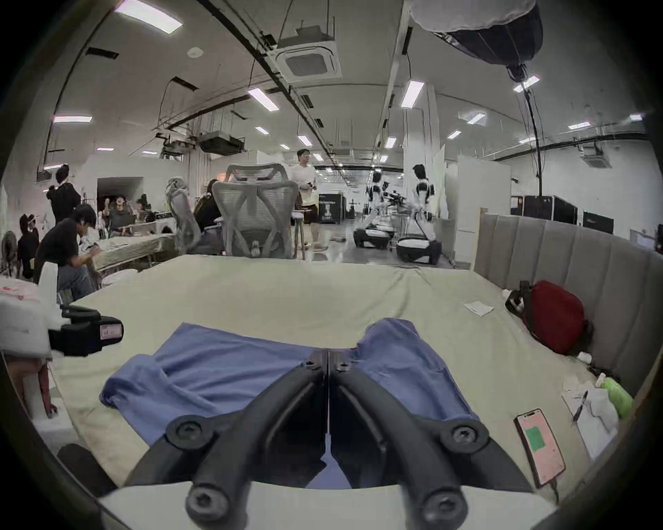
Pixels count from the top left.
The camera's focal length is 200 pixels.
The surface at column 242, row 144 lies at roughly 5.900 m from the camera.
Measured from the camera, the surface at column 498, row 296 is 0.618 m away.
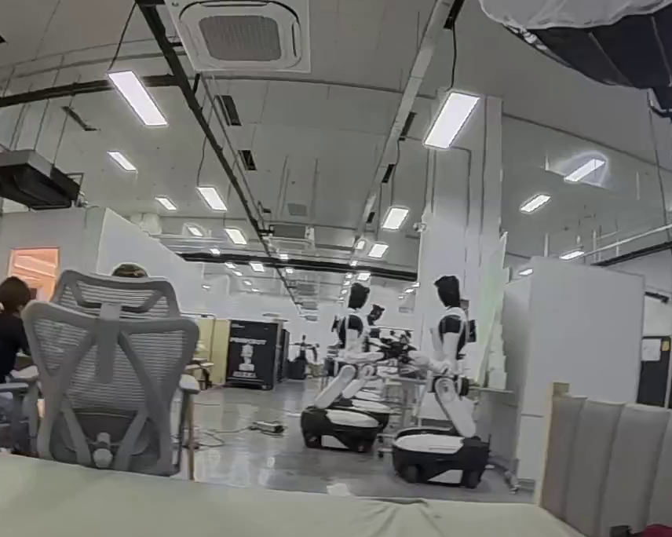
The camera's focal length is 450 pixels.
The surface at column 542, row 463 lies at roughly 1.131 m from the camera.
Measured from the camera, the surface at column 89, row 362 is 1.100 m away.
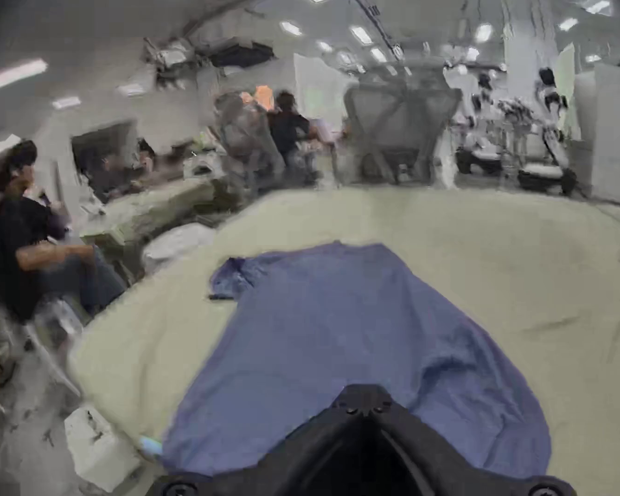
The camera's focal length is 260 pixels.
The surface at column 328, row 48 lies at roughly 6.231 m from the camera.
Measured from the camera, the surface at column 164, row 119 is 5.664 m away.
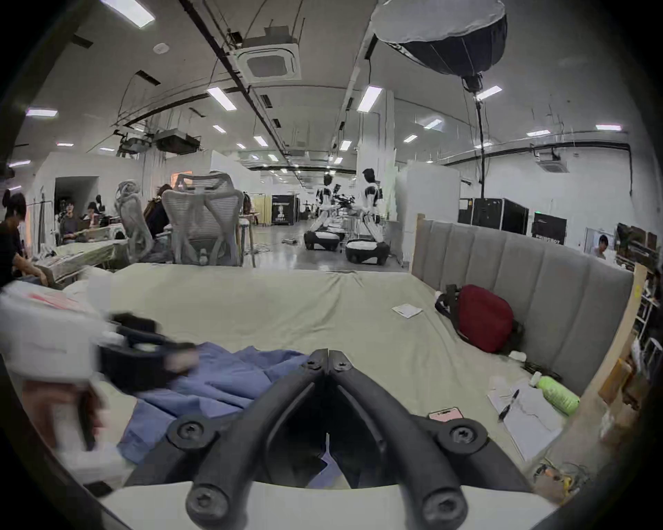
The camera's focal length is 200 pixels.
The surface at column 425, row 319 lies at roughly 0.634 m from the camera.
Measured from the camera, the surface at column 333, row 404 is 0.082 m away.
